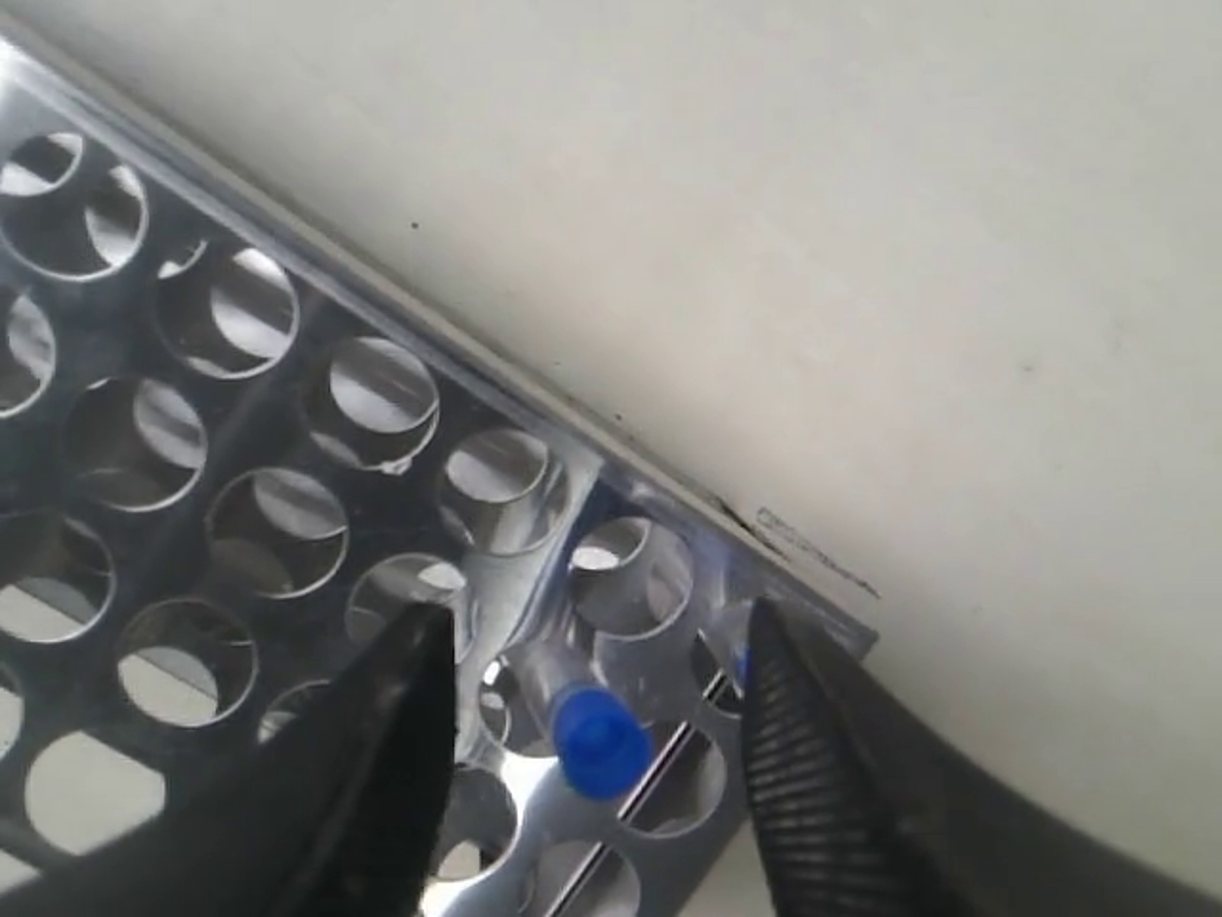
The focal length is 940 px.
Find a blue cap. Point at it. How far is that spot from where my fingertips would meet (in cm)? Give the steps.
Where the fingertips would meet: at (604, 670), depth ≈ 12.0 cm
Blue cap: at (604, 749), depth ≈ 12.9 cm
Forward = object depth − fingertip depth = 12.9 − 12.0 = 0.9 cm
Right of the fingertips ≈ 0.0 cm
Down from the fingertips ≈ 1.3 cm
Distance = √(forward² + right² + down²) = √(0.9² + 0.0² + 1.3²) = 1.6 cm
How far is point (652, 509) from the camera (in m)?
0.158
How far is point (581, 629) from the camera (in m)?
0.161
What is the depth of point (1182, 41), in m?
0.250
